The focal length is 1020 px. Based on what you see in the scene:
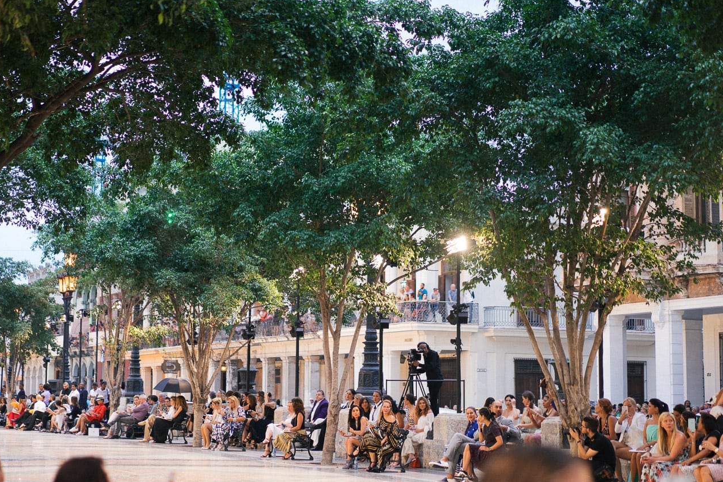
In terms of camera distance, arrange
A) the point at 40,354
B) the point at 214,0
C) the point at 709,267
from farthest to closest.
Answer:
the point at 40,354
the point at 709,267
the point at 214,0

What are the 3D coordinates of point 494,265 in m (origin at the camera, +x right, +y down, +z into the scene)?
(2.31, 0.43, 17.91)

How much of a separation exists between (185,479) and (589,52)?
948cm

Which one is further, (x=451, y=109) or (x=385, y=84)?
(x=451, y=109)

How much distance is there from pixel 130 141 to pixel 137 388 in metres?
31.5

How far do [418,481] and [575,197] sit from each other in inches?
217

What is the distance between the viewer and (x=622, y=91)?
658 inches

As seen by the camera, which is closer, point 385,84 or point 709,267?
point 385,84

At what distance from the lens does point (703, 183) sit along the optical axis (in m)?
15.6

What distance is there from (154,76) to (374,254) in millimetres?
9648

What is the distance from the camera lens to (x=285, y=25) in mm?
11843

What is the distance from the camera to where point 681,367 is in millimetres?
32289

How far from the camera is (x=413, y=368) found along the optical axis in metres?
23.0

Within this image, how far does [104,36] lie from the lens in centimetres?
1085

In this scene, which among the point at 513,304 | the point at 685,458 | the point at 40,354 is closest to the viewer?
the point at 685,458

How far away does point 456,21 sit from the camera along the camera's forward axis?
17163 mm

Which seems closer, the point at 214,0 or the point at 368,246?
the point at 214,0

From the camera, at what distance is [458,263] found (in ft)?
70.7

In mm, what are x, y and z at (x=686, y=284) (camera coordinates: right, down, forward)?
(8773, 1183, 27943)

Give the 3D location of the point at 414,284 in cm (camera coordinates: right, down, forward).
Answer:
(237, 195, 4611)

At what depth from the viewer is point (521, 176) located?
16.5 meters

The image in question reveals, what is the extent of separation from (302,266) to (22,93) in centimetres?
1056

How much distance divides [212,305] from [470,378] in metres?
19.0
